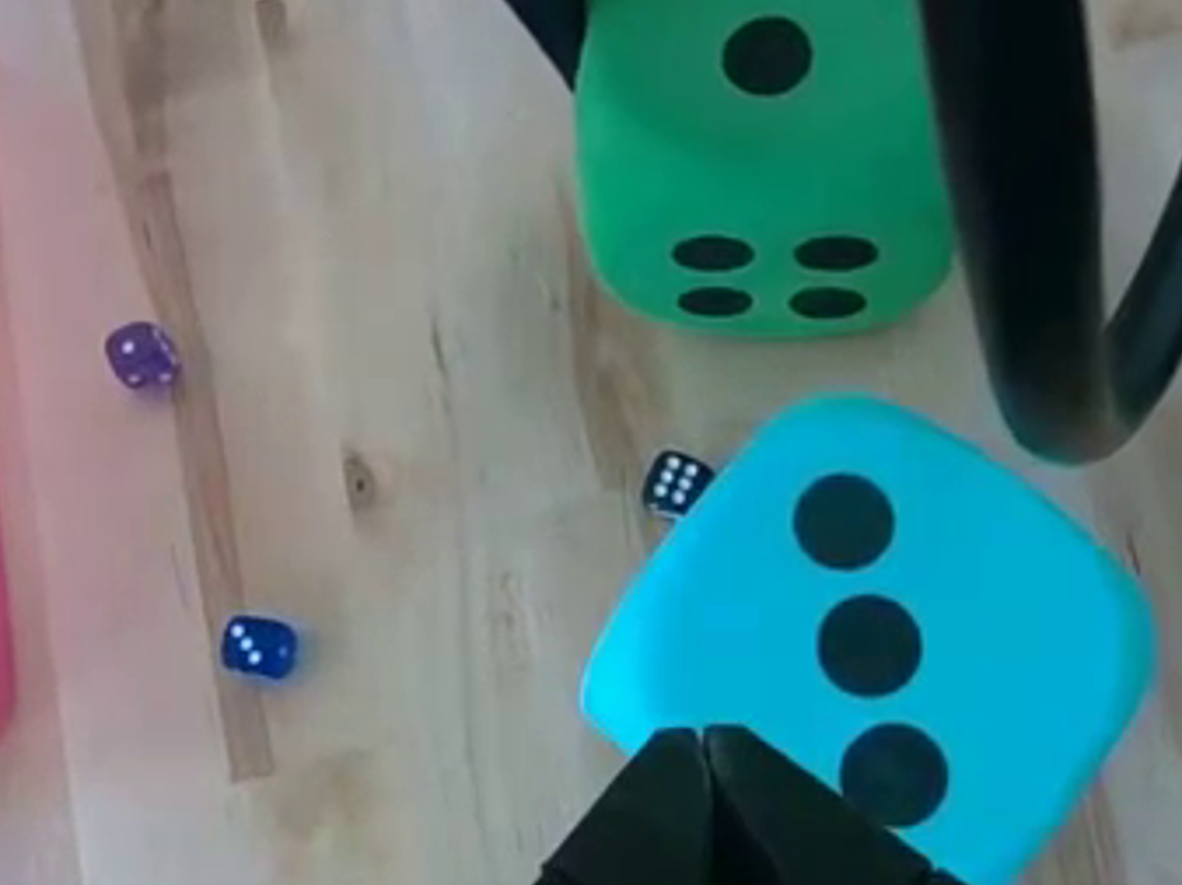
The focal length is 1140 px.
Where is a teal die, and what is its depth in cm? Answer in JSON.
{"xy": [876, 645], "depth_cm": 18.6}
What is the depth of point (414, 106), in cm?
31.3
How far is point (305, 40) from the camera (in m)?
0.323
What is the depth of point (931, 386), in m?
0.274
